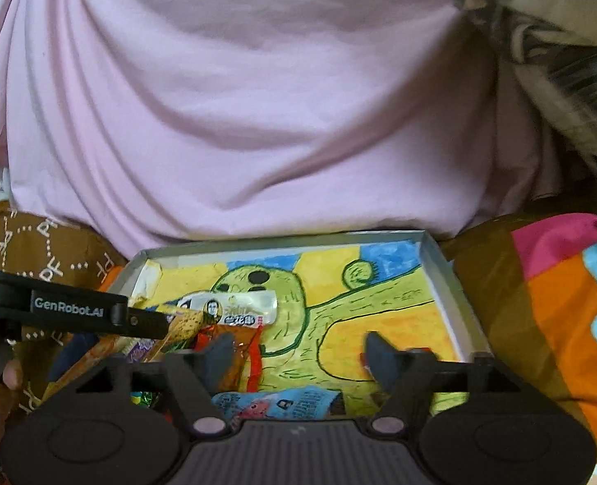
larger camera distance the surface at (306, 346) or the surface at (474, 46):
the surface at (474, 46)
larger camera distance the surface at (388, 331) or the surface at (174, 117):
the surface at (174, 117)
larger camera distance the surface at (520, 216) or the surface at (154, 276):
the surface at (154, 276)
